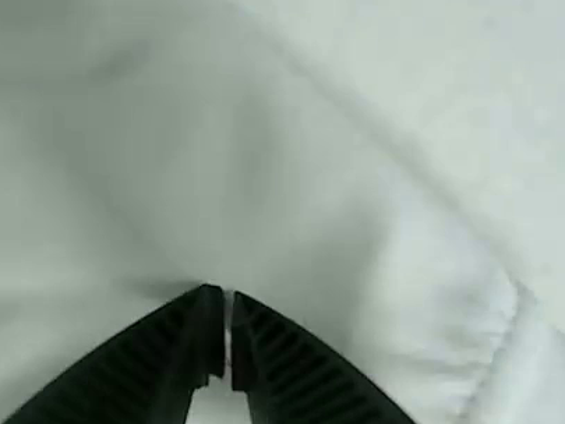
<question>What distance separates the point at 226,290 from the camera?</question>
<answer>136 mm.</answer>
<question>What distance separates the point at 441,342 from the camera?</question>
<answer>141 mm.</answer>
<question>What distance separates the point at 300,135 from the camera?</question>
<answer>139 mm.</answer>
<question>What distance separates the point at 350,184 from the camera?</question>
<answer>140 mm.</answer>
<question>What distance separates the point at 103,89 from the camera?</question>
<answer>132 mm.</answer>
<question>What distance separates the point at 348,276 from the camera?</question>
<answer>137 mm.</answer>
